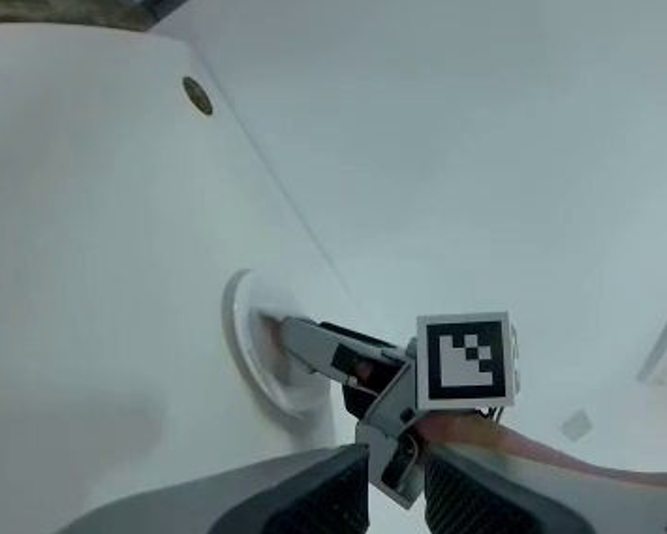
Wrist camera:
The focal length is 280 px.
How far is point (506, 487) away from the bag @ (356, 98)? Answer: Not visible.
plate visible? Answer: Yes.
